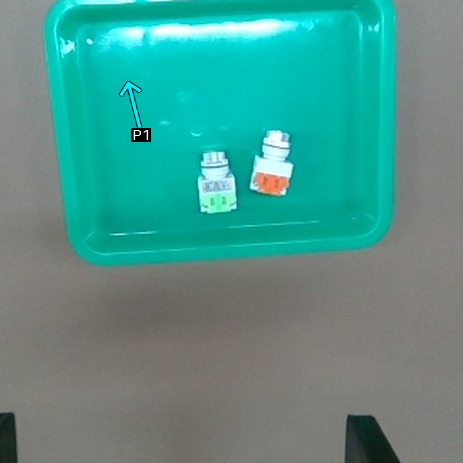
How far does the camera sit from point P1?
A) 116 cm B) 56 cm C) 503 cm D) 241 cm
B
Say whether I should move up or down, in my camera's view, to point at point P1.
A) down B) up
B
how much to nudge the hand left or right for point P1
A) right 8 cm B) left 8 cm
B
